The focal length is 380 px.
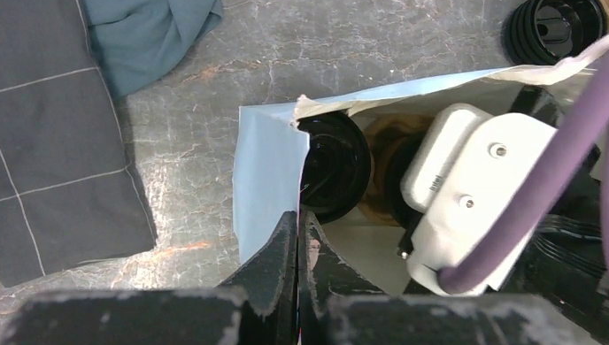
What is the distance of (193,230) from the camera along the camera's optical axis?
0.37 metres

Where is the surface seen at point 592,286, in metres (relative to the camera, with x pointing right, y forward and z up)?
(0.119, 0.156, -0.047)

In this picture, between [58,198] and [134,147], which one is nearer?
[58,198]

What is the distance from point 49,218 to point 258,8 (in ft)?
0.90

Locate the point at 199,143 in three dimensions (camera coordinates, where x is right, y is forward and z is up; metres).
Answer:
(-0.102, 0.372, 0.028)

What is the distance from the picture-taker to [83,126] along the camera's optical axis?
321 millimetres

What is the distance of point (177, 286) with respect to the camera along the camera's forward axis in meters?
0.37

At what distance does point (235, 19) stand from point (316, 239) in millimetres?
326

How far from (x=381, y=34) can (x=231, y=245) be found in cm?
27.3

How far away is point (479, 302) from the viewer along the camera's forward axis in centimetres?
3.3

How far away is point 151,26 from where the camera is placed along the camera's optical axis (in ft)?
1.10

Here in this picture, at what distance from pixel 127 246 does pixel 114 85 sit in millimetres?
146

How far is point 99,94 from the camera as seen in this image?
318 mm

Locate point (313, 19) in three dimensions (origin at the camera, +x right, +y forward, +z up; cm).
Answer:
(1.0, 39.7, 16.0)

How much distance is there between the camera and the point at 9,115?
0.31 m

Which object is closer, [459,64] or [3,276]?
[3,276]

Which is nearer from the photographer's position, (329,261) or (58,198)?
(329,261)

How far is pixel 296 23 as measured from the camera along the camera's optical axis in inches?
15.49

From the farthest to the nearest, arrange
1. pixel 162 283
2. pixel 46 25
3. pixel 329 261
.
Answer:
pixel 162 283 > pixel 46 25 > pixel 329 261

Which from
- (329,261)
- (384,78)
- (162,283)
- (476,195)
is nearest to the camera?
(329,261)

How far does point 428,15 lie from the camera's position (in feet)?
1.39

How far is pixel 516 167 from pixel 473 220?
0.02 meters

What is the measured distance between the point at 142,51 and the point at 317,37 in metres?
0.17
